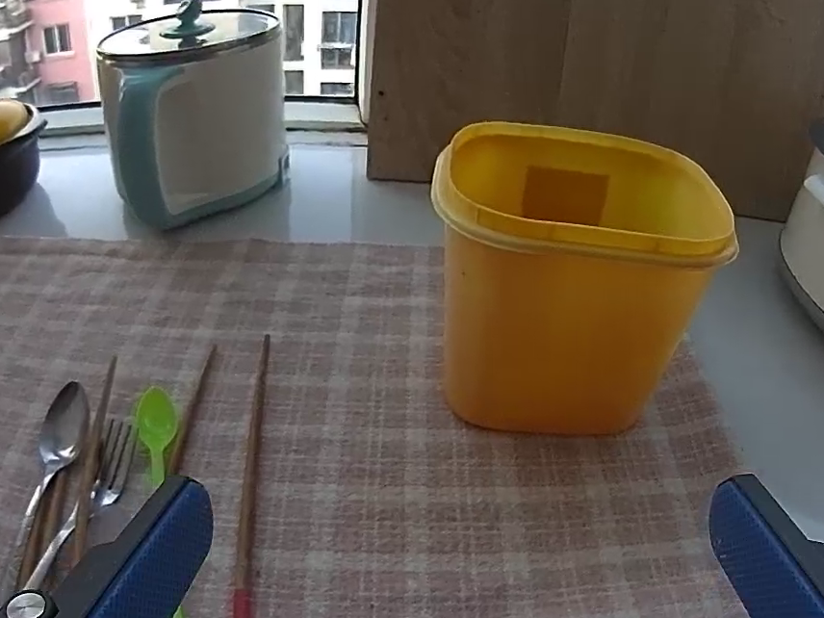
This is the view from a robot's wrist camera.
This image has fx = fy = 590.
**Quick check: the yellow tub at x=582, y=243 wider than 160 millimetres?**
nope

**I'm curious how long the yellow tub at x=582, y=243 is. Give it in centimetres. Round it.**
17

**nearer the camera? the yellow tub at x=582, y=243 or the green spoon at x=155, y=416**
yellow tub

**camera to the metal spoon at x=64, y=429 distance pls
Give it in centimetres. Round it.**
27

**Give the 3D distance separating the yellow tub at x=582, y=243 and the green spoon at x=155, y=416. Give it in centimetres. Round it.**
24

